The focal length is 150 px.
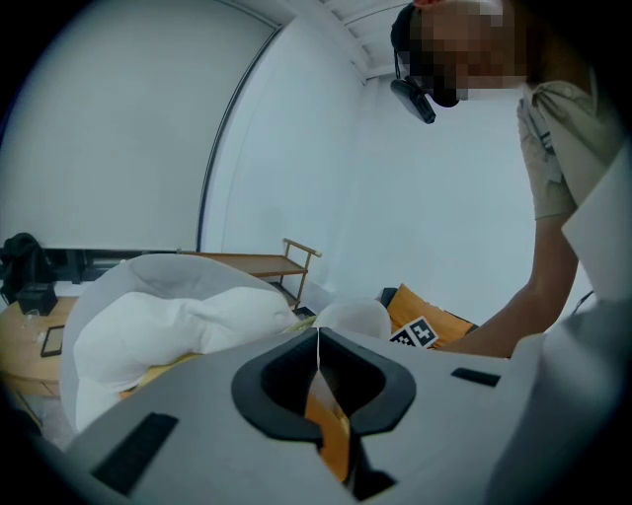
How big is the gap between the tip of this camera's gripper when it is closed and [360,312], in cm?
34.4

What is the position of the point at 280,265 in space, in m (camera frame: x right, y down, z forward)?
(-0.203, 0.088, 0.884)

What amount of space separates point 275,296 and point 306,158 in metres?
1.024

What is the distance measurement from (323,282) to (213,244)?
1.055 meters

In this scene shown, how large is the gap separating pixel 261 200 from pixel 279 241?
32.7 centimetres

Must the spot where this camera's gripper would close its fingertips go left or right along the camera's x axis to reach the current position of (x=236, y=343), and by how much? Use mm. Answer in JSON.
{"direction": "left", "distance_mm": 201}

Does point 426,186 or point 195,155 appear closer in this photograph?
point 195,155

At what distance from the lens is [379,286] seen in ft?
3.763

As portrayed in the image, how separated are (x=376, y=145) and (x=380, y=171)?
0.930ft

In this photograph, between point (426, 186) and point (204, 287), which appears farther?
point (426, 186)

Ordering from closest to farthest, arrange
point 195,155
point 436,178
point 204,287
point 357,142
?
1. point 204,287
2. point 195,155
3. point 436,178
4. point 357,142

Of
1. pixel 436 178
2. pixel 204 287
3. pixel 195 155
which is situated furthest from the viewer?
pixel 436 178

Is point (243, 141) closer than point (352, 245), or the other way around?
point (243, 141)

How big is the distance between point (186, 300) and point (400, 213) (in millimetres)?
1296

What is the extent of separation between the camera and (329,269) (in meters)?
1.469

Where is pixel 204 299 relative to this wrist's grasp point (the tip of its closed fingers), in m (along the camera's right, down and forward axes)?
(-0.252, 0.054, 0.170)

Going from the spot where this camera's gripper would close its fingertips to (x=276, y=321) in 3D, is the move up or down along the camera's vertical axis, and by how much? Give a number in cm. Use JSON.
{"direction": "down", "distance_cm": 14.1}

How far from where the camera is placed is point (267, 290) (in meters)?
0.386

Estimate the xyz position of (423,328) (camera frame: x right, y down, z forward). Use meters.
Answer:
(0.232, 0.166, 0.255)

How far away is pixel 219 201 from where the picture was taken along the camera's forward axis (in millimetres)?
720

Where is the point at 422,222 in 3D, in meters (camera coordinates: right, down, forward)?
(0.792, -0.214, 0.945)

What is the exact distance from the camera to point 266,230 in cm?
99.1

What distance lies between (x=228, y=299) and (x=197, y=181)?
0.861 metres

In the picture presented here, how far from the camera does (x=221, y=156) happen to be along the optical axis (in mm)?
641

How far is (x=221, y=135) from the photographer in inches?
27.29

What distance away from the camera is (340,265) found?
1.395 meters

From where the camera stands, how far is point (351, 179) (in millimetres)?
1331
